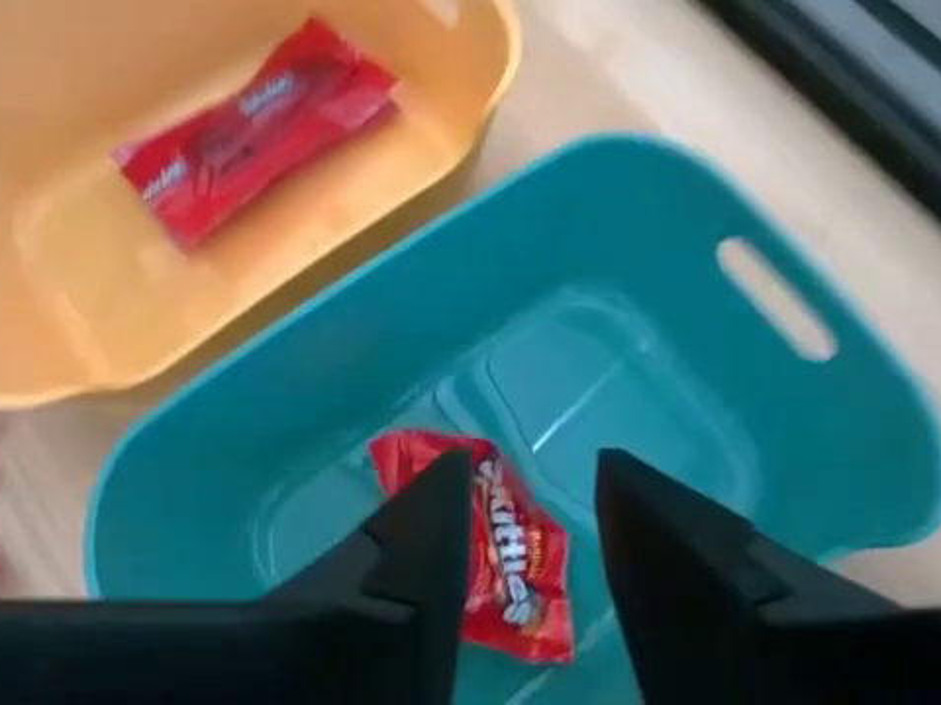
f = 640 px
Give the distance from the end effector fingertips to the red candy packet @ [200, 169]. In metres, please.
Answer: Roughly 0.214 m.
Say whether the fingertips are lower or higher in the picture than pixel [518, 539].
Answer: Higher.
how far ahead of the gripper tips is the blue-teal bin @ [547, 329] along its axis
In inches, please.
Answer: Roughly 5.7 in.
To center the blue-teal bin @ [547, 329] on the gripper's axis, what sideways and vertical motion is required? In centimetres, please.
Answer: Right 1.8 cm and down 2.3 cm.
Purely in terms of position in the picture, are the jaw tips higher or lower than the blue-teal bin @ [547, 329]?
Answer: Lower.
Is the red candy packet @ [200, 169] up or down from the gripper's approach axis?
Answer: Up.
